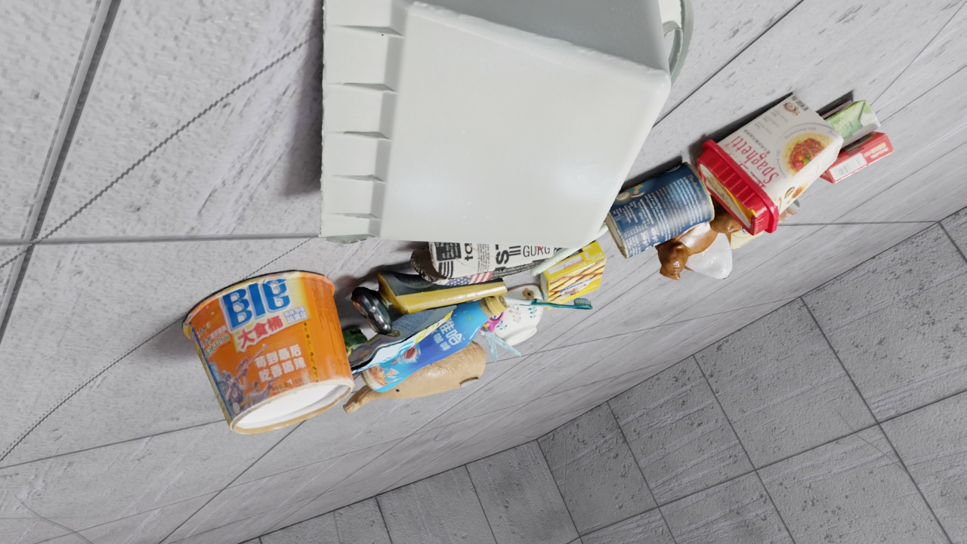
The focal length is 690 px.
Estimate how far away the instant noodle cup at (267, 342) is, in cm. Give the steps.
Edge pixels: (183, 333), (334, 286)
Actual span ≈ 15.5 cm
Apparent span = √((334 - 183)² + (333 - 286)²) = 158 px
Depth = focal length · actual span / apparent span = 690 · 15.5 / 158 = 67.7 cm
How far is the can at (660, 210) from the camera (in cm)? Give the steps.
Edge pixels: (610, 232), (705, 187)
Actual span ≈ 12.2 cm
Apparent span = √((705 - 610)² + (232 - 187)²) = 105 px
Depth = focal length · actual span / apparent span = 690 · 12.2 / 105 = 80.2 cm
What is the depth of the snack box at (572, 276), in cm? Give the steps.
Edge pixels: (542, 297), (606, 258)
Actual span ≈ 10.8 cm
Apparent span = √((606 - 542)² + (297 - 258)²) = 75 px
Depth = focal length · actual span / apparent span = 690 · 10.8 / 75 = 99.4 cm
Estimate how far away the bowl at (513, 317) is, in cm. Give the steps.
Edge pixels: (538, 286), (501, 339)
Actual span ≈ 9.5 cm
Apparent span = √((538 - 501)² + (339 - 286)²) = 65 px
Depth = focal length · actual span / apparent span = 690 · 9.5 / 65 = 100.8 cm
